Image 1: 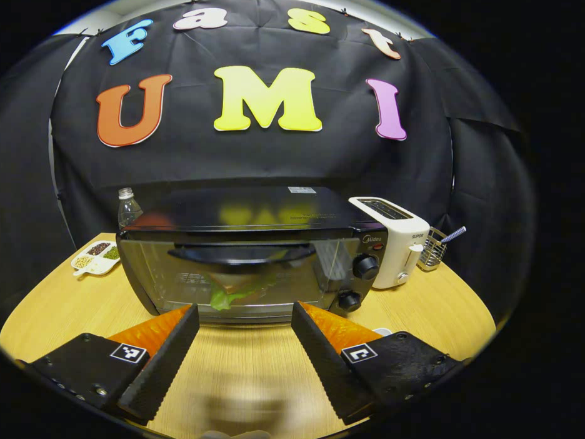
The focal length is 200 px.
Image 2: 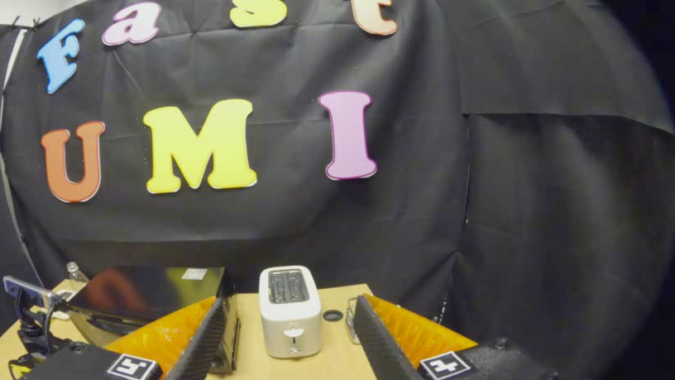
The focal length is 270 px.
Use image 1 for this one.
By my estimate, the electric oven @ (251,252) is 18.9 cm from the camera.
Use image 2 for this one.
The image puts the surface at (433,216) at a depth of 86.6 cm.
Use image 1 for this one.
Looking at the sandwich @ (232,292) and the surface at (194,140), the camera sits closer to the sandwich @ (232,292).
